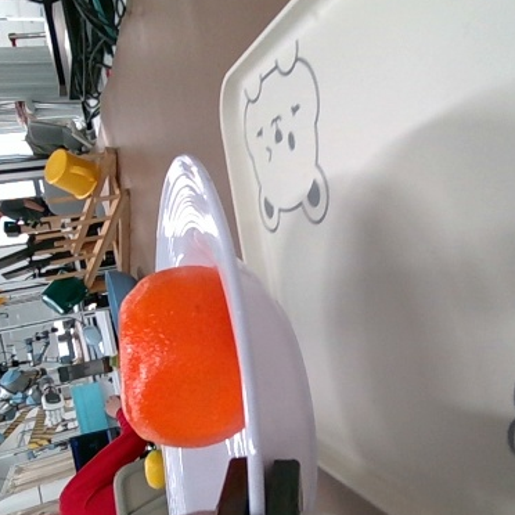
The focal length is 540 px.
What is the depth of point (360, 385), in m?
0.296
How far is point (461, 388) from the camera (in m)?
0.221
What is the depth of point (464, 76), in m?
0.189
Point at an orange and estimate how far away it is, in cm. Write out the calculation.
Position in the image: (179, 364)
Edges: (171, 269), (186, 446)
Size in the image = sqrt((186 - 171)^2 + (446 - 269)^2) = 178 px
True size: about 6.7 cm
Depth = focal length * true size / size in the image = 540 * 6.7 / 178 = 20.3 cm
